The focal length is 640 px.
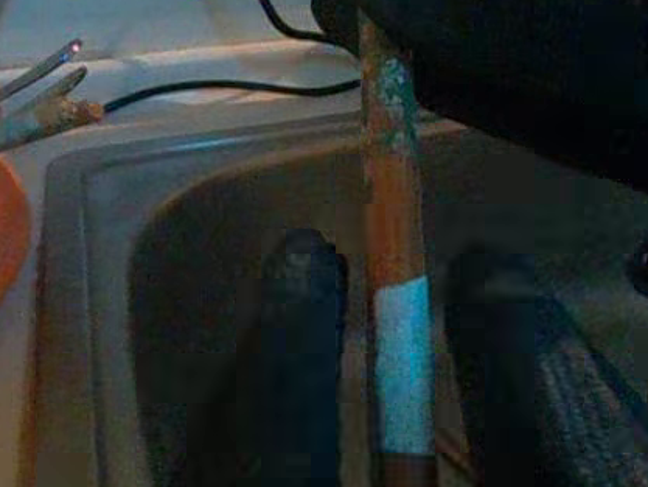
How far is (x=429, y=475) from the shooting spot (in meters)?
0.079

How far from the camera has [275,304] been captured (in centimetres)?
8.5

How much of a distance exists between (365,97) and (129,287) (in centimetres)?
20.2

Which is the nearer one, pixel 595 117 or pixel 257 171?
pixel 595 117

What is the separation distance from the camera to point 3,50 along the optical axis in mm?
389

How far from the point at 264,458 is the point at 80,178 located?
312 mm

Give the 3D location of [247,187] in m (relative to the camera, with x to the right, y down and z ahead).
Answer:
(-0.045, -0.032, 0.370)

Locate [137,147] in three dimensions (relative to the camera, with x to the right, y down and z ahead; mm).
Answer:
(-112, -57, 375)

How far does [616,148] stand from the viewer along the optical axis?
3.29 inches

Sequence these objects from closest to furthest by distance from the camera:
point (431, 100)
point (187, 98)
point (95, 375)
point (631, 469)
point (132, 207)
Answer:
1. point (631, 469)
2. point (431, 100)
3. point (95, 375)
4. point (132, 207)
5. point (187, 98)

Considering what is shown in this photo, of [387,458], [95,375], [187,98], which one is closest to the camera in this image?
[387,458]

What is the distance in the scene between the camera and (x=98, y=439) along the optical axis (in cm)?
19.5

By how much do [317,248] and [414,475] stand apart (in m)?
0.036

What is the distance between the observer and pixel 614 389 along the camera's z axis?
6.5 cm

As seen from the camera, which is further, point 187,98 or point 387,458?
point 187,98

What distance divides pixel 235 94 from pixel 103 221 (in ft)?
0.544

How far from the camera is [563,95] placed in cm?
8.1

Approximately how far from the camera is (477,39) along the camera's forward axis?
84 millimetres

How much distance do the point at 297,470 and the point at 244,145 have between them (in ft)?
1.086

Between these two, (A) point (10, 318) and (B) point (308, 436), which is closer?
(B) point (308, 436)

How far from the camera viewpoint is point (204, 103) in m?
0.431

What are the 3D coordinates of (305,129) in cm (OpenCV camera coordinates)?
(-1.2, -7.1, 39.7)

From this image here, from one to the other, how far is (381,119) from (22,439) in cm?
16.7
